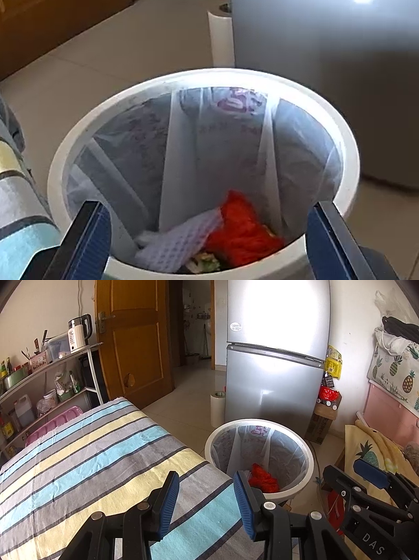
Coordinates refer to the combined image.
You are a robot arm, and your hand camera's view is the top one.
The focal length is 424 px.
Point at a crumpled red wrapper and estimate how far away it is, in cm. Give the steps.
Position in the image: (243, 229)
Opposite edges: (216, 255), (259, 216)
Span in pixels = sqrt((259 - 216)^2 + (255 - 216)^2) = 58 px
True span ≈ 5.5 cm
Depth = focal length * true span / span in pixels = 424 * 5.5 / 58 = 40.2 cm
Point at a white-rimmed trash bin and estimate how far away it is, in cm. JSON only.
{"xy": [202, 81], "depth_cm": 42.1}
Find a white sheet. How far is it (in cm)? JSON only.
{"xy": [178, 239], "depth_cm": 40.7}
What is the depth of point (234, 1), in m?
0.847
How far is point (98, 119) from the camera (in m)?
0.382
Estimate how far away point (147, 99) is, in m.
0.413
